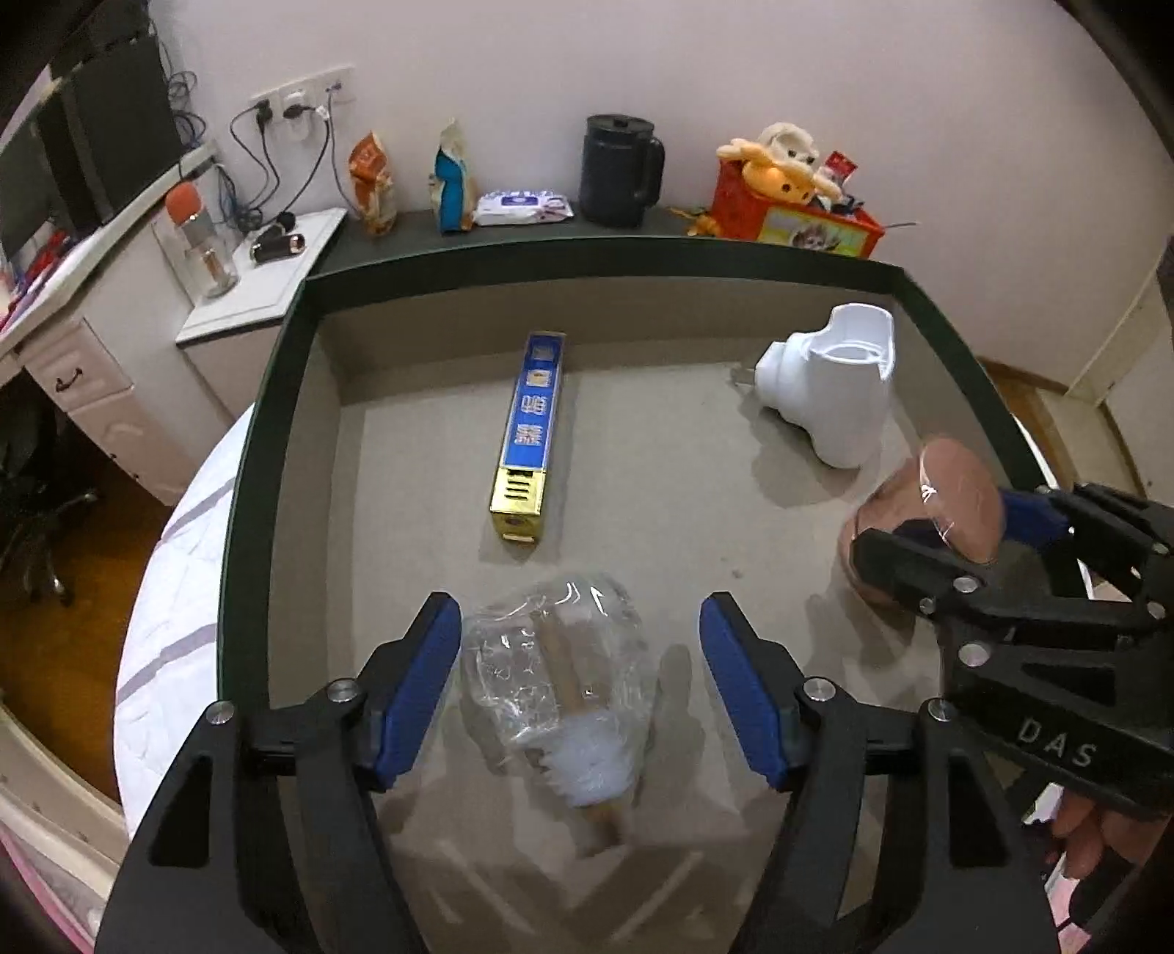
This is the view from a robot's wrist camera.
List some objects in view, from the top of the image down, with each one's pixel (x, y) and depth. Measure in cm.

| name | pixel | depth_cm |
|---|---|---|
| black pitcher | [623, 160] | 66.3 |
| orange plush toy | [781, 166] | 57.7 |
| orange snack bag | [369, 166] | 64.4 |
| blue snack bag | [453, 191] | 69.0 |
| white wipes package | [513, 207] | 77.9 |
| red toy box | [737, 211] | 73.5 |
| white plastic device | [833, 382] | 13.5 |
| blue and gold box | [516, 502] | 13.1 |
| clear plastic wrapped brush | [560, 668] | 11.6 |

